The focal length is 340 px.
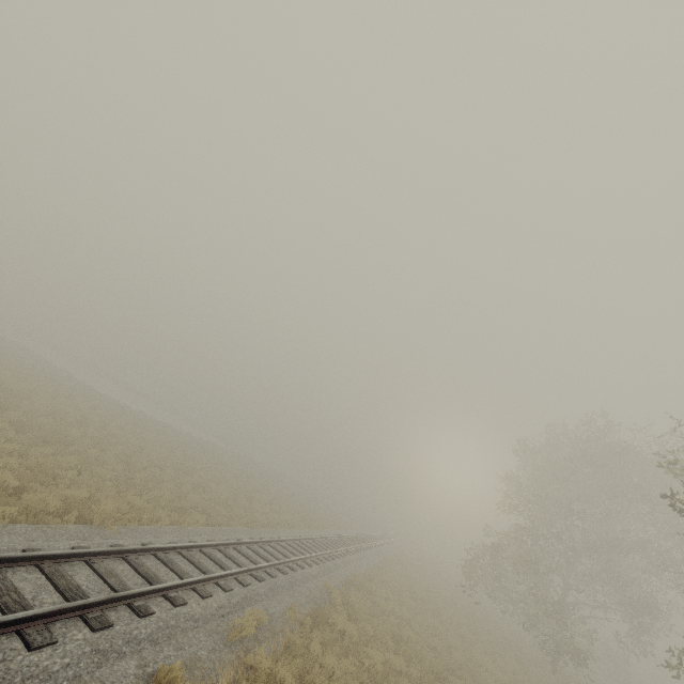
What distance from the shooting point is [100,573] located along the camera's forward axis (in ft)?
24.2

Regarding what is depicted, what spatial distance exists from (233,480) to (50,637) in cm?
2463

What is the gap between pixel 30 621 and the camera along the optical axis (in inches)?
208

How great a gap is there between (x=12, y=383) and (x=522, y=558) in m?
33.8

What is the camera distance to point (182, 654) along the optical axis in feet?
21.9

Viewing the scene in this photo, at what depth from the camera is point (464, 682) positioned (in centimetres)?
1328

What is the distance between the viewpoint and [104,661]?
5.57 m

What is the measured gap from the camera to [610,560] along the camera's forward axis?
21.5 m

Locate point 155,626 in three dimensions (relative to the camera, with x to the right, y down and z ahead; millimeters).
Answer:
(-3715, 5674, 6812)

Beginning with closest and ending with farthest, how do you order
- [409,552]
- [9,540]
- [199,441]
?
[9,540], [199,441], [409,552]

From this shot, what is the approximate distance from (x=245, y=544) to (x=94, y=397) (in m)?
28.5

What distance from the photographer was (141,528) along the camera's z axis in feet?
36.3

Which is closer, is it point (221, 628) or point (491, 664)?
point (221, 628)

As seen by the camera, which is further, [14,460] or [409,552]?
[409,552]

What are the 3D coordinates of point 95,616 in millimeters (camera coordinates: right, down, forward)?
(-4415, 4913, 6129)

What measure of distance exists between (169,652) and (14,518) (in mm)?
5483

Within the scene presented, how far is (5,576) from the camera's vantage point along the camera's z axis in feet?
19.5

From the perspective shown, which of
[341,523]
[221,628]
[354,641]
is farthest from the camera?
[341,523]

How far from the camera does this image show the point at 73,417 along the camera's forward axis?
824 inches

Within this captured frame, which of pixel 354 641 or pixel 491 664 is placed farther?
pixel 491 664

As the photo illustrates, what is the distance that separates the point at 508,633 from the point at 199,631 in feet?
102
